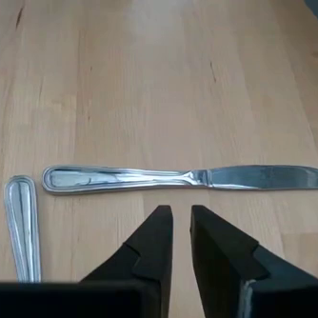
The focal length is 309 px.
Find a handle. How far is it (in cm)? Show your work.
Pixel: (20, 224)
Opposite edges: (9, 230), (38, 228)
Span in the image = sqrt((38 - 9)^2 + (230 - 228)^2) = 29 px
Actual span: about 1.8 cm
Distance = focal length * actual span / span in the image = 309 * 1.8 / 29 = 19.2 cm
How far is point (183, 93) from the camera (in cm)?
25.1
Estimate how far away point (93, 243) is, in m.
0.196
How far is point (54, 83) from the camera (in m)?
0.242
